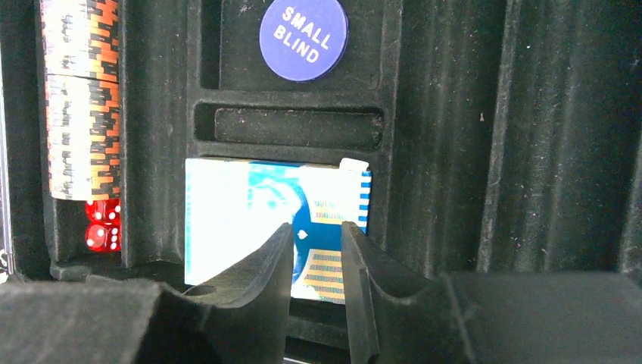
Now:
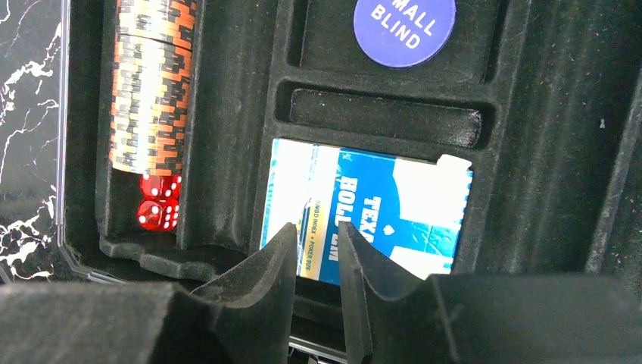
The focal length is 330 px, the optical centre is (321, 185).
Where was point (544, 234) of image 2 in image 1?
[449, 225]
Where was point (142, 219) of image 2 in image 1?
[90, 242]
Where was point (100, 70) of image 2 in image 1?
[38, 108]
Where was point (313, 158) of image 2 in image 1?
[225, 173]
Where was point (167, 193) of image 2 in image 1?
[111, 216]
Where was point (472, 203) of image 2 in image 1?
[373, 202]
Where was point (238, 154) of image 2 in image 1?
[172, 174]
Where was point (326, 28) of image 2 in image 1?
[239, 50]
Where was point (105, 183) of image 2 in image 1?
[52, 211]
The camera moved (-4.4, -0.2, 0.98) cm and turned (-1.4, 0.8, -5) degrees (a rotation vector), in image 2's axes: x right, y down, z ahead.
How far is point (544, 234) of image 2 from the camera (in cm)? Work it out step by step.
Same point in image 1: (449, 225)
Lens distortion: small
With the camera's turn undone = (449, 225) rotated by (1.4, -0.8, 5) degrees = (440, 227)
Parallax in x = 440 - 544 = -104 px
Pixels from centre = 440 - 321 = 119 px
Depth = (focal length · move right - pixels from centre · move ahead) / parallax = (330 · (-4.4) - 119 · 0.98) / (-104) = (-1452 - 116.62) / (-104) = -1568.62 / (-104) = 15.1 cm
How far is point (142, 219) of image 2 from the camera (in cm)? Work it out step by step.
Same point in image 1: (90, 242)
Lens distortion: small
With the camera's turn undone = (90, 242) rotated by (1.4, -0.8, 5) degrees = (80, 214)
Parallax in x = 80 - 142 = -62 px
Pixels from centre = 80 - 321 = -241 px
Depth = (focal length · move right - pixels from centre · move ahead) / parallax = (330 · (-4.4) - (-241) · 0.98) / (-62) = (-1452 - (-236.18)) / (-62) = -1215.82 / (-62) = 19.6 cm
